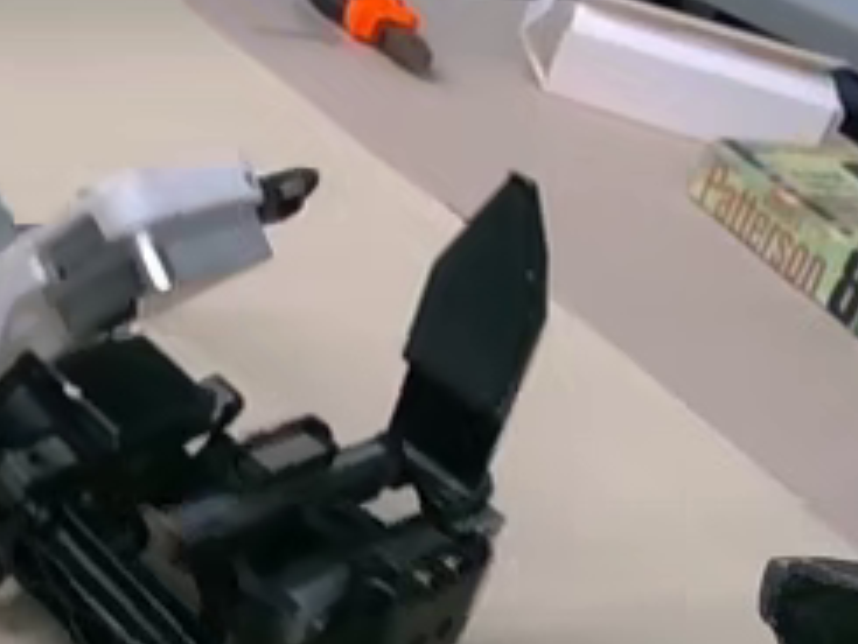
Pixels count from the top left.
Q: Is the white box at pixel (695,78) too wide for the jaws at an opening of 14cm?
[A] No
[B] Yes
A: [A]
Q: Toward which side of the image, left or right, must the white box at pixel (695,78) move to be horizontally centred?
[A] right
[B] left
A: [B]
